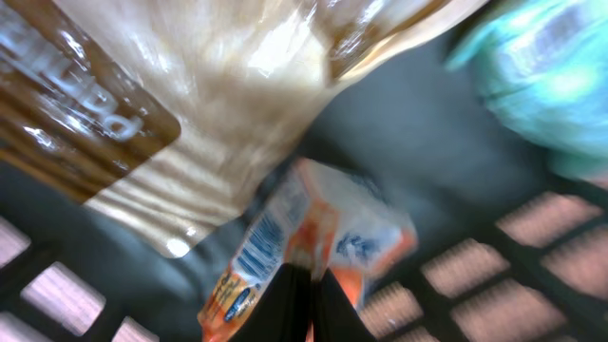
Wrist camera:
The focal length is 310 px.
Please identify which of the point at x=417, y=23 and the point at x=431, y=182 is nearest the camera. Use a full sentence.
Checking the point at x=417, y=23 against the point at x=431, y=182, the one with less depth is the point at x=417, y=23.
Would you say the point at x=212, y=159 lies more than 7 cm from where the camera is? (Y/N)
Y.
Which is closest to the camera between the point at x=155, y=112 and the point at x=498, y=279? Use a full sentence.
Between the point at x=498, y=279 and the point at x=155, y=112, the nearer to the camera turns out to be the point at x=155, y=112.
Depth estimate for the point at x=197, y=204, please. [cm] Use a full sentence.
The point at x=197, y=204 has a depth from the camera of 11.8 cm.
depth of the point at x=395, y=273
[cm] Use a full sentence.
From the viewpoint of this photo, the point at x=395, y=273 is 13.7 cm away.
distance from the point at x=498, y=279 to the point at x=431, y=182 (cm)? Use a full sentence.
The Euclidean distance from the point at x=498, y=279 to the point at x=431, y=182 measures 4.4 cm.
